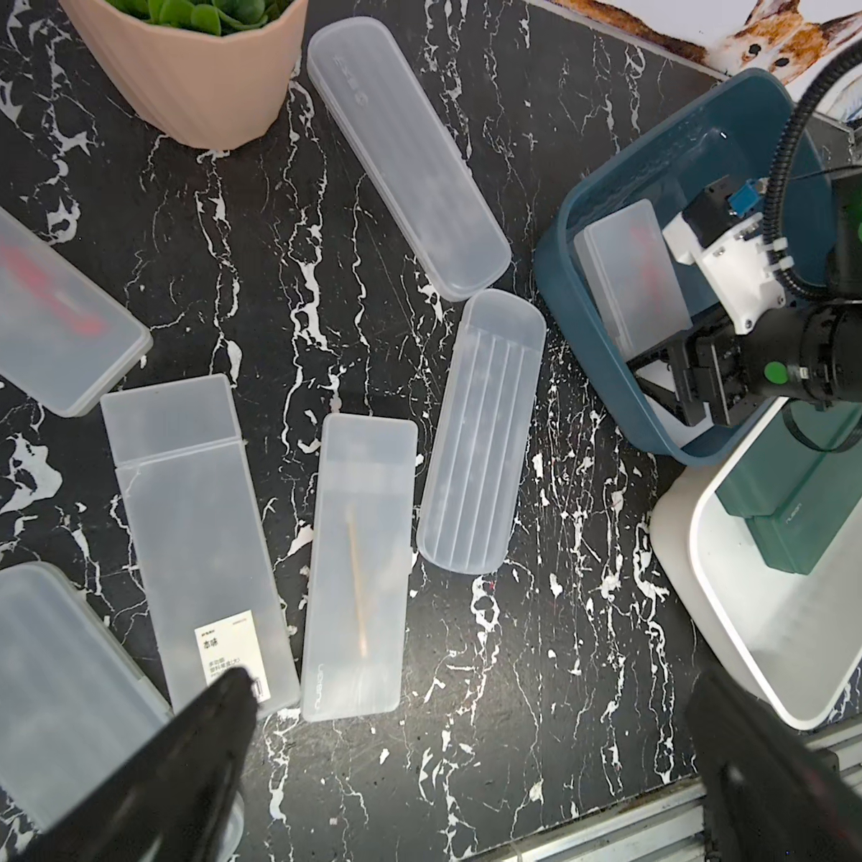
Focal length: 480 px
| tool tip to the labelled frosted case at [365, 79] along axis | 387 mm |
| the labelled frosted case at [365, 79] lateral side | left |
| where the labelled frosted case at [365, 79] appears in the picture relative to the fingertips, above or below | above |
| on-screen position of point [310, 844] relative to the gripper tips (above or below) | below |
